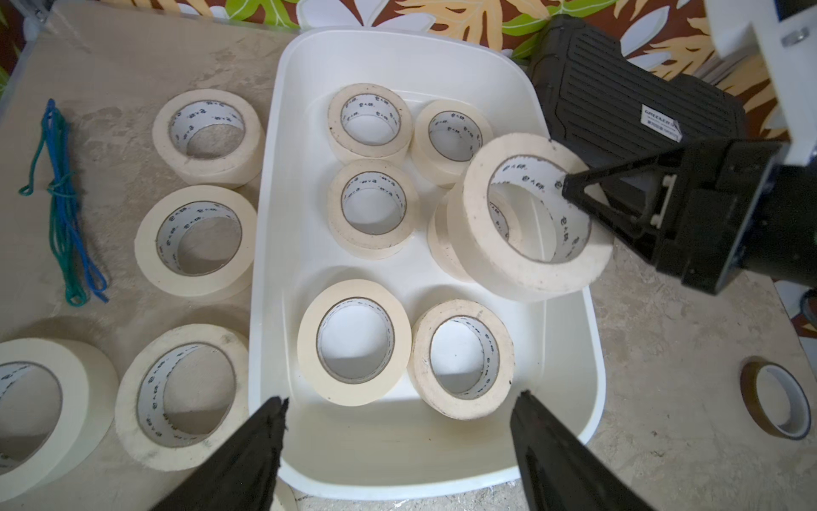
[request] From the camera's point of view, which way should the gripper move to reach the larger-looking roll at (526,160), right or left?
[reply] Right.
[request] Exchanging the larger-looking roll with the art tape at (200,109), does the larger-looking roll travel toward the image's right or left side?
[reply] Left.
[request] Suppose you list the objects from nearest to farthest relative to the camera. Is the art tape listed earlier than the larger-looking roll?
[reply] No.
[request] A helper must lay a rope straight from the camera to one object. Which requires the longest rope, the larger-looking roll or the art tape?
[reply] The art tape.
[request] If the hand sits mid-frame, which side of it, left or right, has less room to spare because of the art tape?
[reply] Left.
